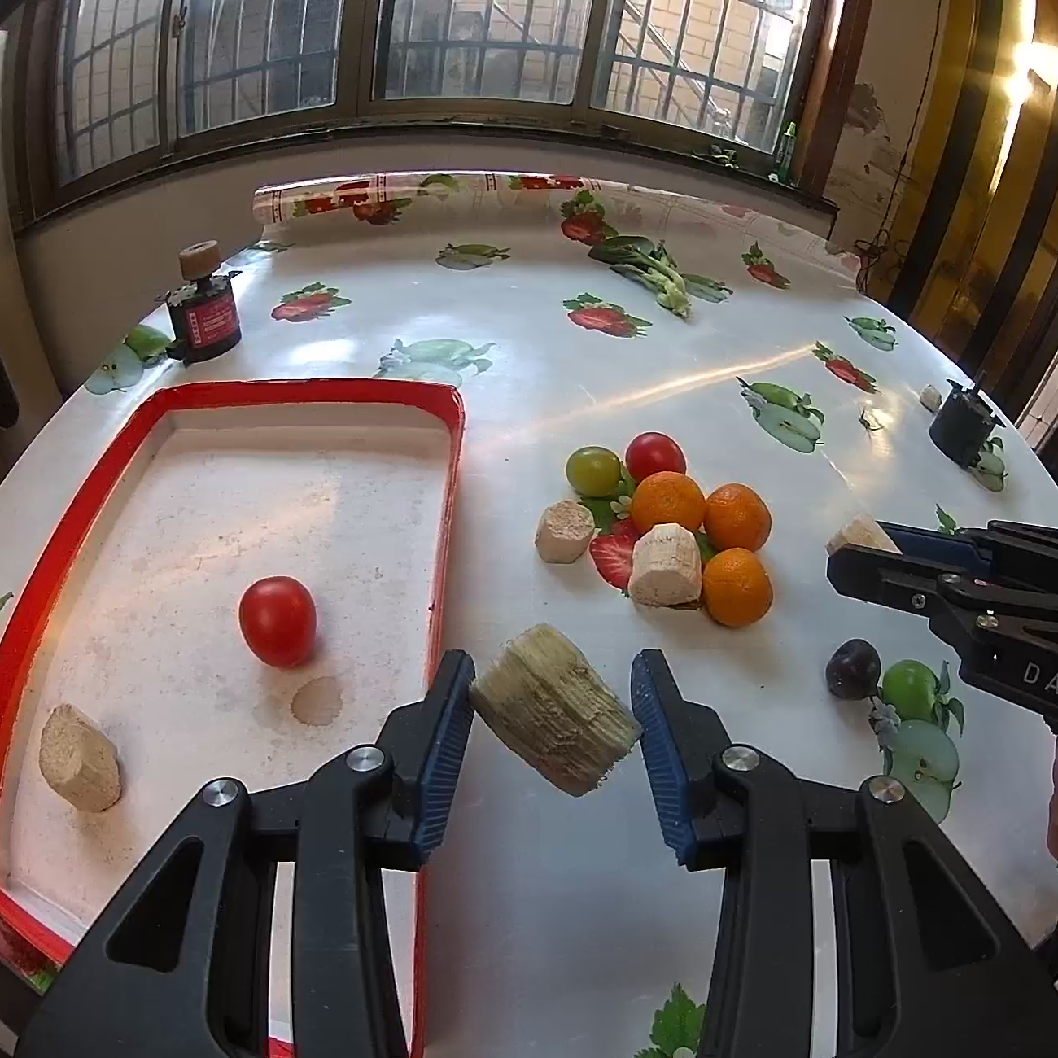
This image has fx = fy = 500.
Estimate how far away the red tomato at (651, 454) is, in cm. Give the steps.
Physical size ≈ 3.0 cm
Edges: (625, 459), (681, 449)
Apparent size = √((681 − 625)² + (459 − 449)²) = 57 px
Depth = focal length × physical size ÷ apparent size = 500 × 3.0 ÷ 57 = 26.3 cm
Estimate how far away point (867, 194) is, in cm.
102.0
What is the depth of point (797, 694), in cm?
19.8
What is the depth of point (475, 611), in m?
0.207
